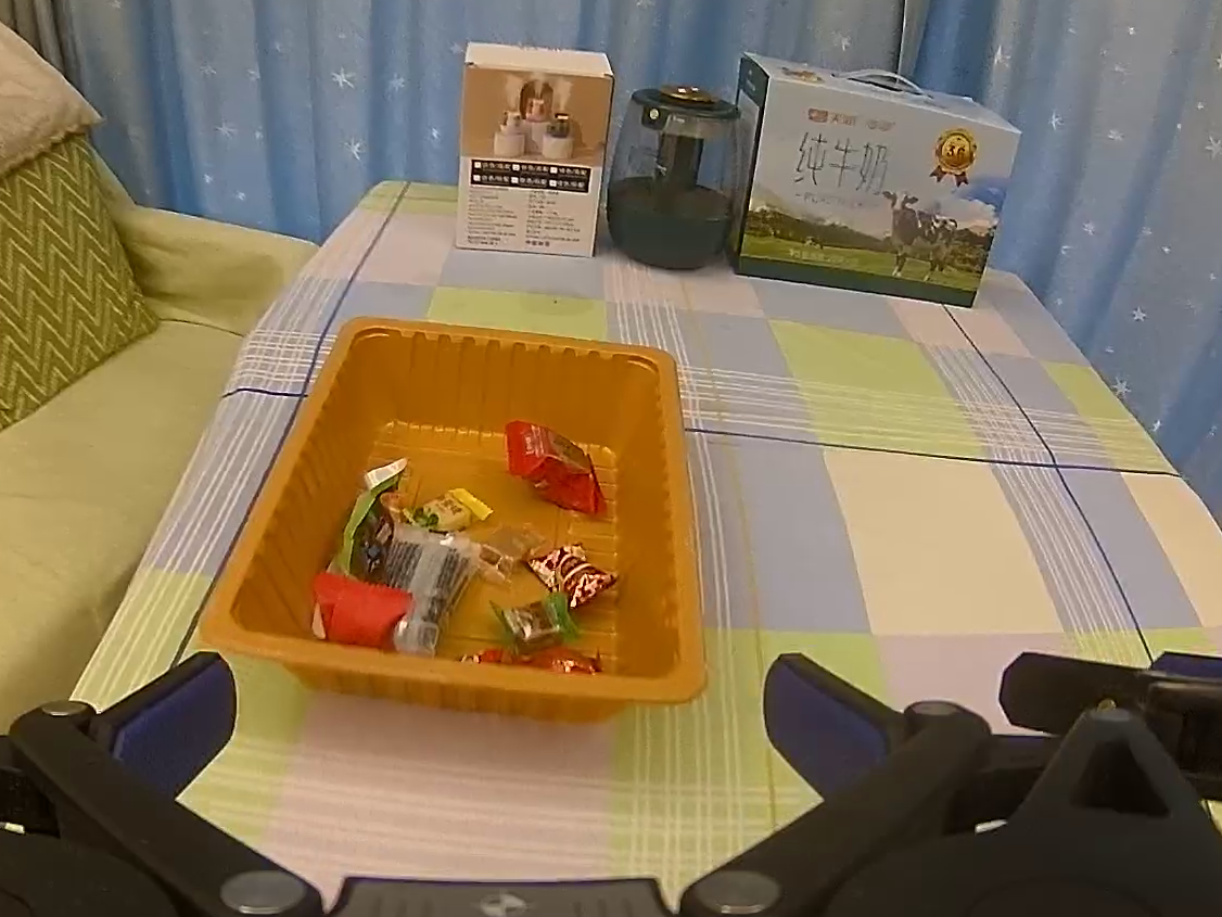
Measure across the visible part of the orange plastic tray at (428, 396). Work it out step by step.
Real size ≈ 21.4 cm
Opposite edges: (259, 495), (695, 544)
Size in pixels = √((695 − 259)² + (544 − 495)²) = 439 px
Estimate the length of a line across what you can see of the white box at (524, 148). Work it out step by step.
Real size ≈ 13.2 cm
Opposite edges: (460, 144), (604, 154)
Size in pixels = √((604 − 460)² + (154 − 144)²) = 144 px
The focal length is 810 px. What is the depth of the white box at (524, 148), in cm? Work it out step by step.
Distance = focal length × real size / size in pixels = 810 × 13.2 / 144 = 74.2 cm
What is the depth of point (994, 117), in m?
0.66
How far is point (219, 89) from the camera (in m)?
1.19
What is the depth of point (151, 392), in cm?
112.4
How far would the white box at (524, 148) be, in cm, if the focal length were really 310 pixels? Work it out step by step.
Distance = focal length × real size / size in pixels = 310 × 13.2 / 144 = 28.4 cm
